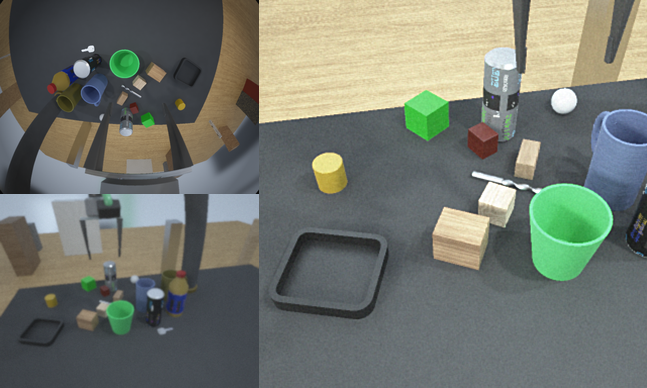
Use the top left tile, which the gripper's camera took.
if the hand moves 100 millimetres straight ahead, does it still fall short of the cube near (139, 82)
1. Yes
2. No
1. Yes
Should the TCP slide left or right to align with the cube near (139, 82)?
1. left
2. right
2. right
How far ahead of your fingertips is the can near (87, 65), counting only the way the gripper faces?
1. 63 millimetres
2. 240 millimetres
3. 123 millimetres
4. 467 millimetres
3. 123 millimetres
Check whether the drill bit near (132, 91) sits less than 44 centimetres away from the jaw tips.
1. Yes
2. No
1. Yes
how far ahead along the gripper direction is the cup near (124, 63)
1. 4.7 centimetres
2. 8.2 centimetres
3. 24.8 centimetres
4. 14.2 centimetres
3. 24.8 centimetres
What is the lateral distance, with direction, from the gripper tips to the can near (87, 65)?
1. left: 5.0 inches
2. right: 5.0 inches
1. left: 5.0 inches
